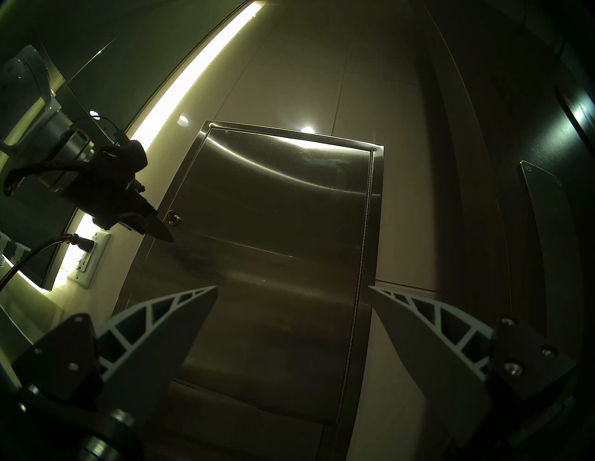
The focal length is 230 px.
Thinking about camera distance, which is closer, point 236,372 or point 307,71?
point 236,372

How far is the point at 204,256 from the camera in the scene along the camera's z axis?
0.40 m

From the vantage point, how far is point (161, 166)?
1.616ft

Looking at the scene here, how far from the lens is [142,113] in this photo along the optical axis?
0.51 metres

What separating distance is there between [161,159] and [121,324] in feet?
1.78

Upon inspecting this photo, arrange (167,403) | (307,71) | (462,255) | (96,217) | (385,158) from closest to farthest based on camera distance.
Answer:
1. (96,217)
2. (167,403)
3. (462,255)
4. (385,158)
5. (307,71)

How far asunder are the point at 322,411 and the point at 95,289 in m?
0.46

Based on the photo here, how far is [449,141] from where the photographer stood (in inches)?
20.04

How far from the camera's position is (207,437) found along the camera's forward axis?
283 mm

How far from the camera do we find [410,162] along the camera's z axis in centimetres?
48.1

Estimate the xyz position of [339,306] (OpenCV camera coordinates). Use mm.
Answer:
(74, 126, 359)

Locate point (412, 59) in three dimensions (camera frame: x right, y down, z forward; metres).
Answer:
(0.407, -0.578, 0.667)

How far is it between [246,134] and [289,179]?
0.544 ft

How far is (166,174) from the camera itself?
48.1cm

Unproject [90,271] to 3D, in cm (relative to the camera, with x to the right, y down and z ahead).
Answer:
(-40.4, 8.5, 38.9)

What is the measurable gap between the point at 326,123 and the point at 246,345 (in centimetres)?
50.3

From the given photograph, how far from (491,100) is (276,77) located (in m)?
0.57

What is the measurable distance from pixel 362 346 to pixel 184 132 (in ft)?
1.97

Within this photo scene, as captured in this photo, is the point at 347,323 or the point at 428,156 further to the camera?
the point at 428,156

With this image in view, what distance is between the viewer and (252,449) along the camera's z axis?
10.86 inches

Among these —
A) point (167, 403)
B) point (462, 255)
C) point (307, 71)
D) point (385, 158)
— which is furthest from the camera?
point (307, 71)

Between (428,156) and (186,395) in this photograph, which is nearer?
(186,395)

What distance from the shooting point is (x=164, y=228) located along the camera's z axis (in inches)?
12.65
